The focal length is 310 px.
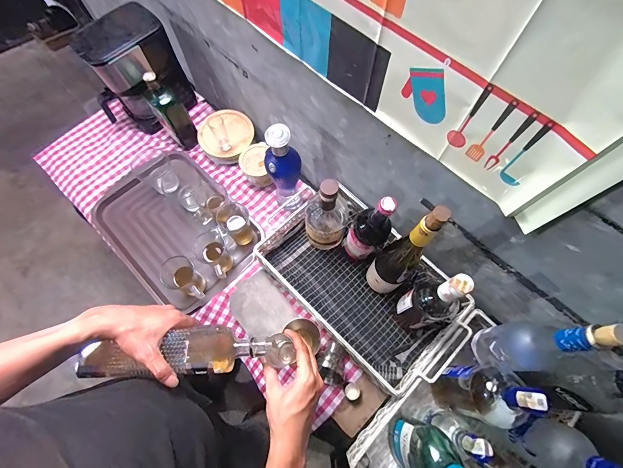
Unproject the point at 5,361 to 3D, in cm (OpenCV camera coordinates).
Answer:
(-36.0, 15.0, 36.2)

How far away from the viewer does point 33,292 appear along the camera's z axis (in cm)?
148.2

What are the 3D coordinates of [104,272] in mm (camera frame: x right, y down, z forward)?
(-1012, 190, 1511)

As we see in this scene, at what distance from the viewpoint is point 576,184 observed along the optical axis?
338 millimetres

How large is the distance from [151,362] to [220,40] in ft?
2.214

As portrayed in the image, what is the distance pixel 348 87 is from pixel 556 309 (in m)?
0.489

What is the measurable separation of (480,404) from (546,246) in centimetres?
26.8

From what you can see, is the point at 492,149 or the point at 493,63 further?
the point at 492,149

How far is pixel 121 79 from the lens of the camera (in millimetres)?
792

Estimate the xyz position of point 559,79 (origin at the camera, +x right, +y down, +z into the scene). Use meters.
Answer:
(0.230, -0.143, 0.286)

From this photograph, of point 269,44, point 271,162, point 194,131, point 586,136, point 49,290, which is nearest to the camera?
point 586,136

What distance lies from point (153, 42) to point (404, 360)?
0.953 meters

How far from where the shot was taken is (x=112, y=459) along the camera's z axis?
0.288m

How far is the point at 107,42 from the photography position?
744 millimetres

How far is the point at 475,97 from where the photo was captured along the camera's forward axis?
35.3 centimetres

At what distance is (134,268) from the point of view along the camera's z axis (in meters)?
0.805

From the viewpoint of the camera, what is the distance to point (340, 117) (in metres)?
0.573

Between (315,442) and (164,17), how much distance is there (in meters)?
1.519

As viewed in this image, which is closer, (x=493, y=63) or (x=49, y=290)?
(x=493, y=63)

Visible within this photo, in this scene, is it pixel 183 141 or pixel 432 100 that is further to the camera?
pixel 183 141

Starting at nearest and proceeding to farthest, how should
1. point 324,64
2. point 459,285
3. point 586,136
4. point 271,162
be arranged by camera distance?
point 586,136 < point 459,285 < point 324,64 < point 271,162

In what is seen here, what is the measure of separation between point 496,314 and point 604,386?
0.662 ft

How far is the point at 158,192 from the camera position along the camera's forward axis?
2.805 feet
